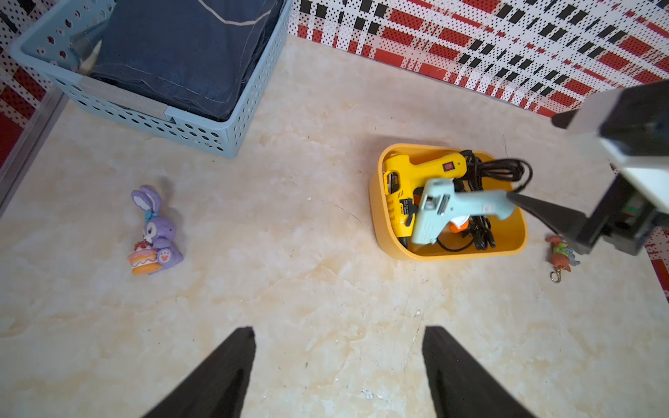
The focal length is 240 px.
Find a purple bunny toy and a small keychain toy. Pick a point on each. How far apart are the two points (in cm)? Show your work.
Purple bunny toy: at (159, 227), depth: about 25.2 cm
Small keychain toy: at (563, 257), depth: about 42.4 cm
Gap in the image plane: about 60.3 cm
Depth gap = 42.4 - 25.2 = 17.2 cm
Distance = sqrt(gap in the image plane^2 + depth gap^2) = sqrt(60.3^2 + 17.2^2) = 62.7 cm
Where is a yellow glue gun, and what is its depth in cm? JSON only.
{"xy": [405, 176], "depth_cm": 31.9}
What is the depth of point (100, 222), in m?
0.266
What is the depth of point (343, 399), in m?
0.277
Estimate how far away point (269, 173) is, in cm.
34.3
